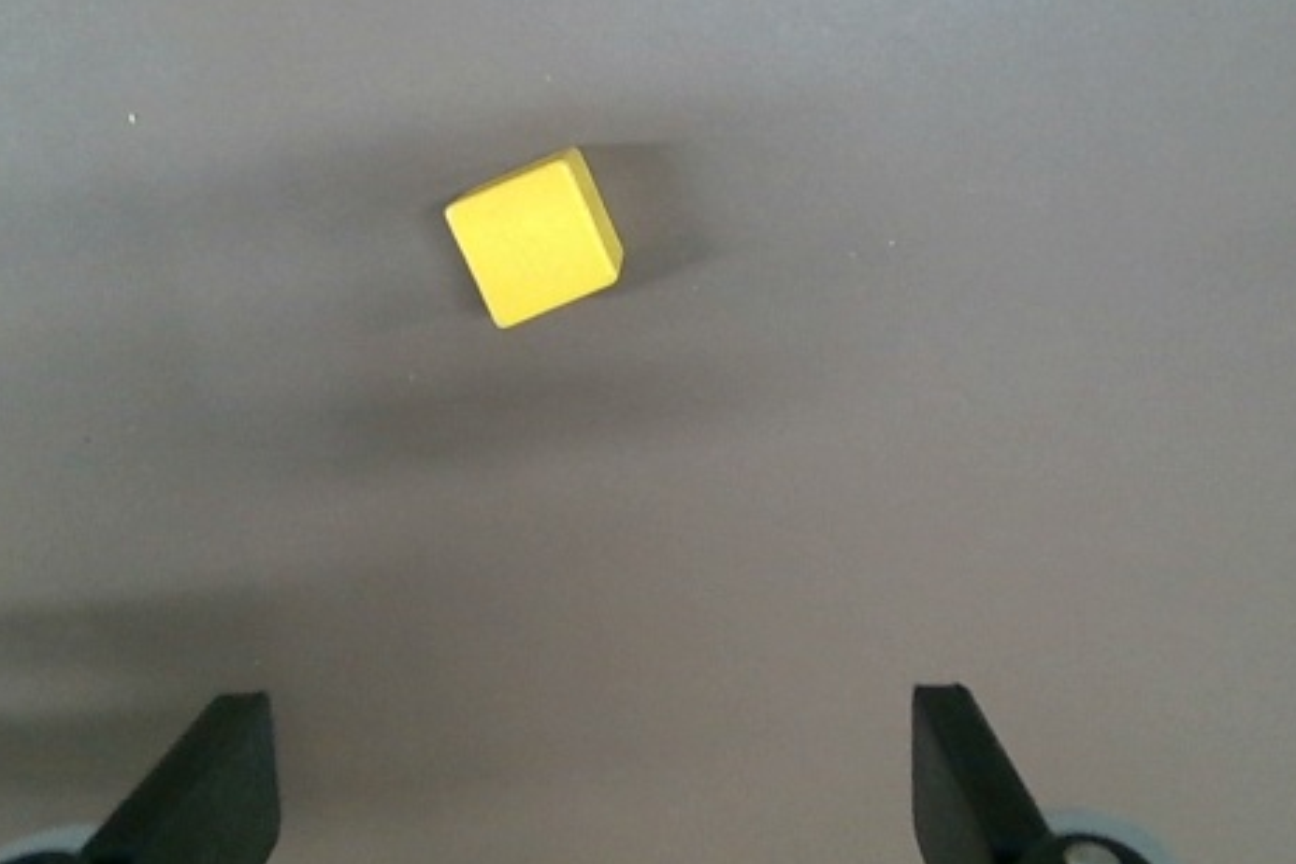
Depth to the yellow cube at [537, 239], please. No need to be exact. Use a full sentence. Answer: From where the picture was taken, the yellow cube at [537, 239] is about 40cm away.
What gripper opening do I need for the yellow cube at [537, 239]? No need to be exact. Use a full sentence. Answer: To fit around the yellow cube at [537, 239], the fingers should spread 5cm.
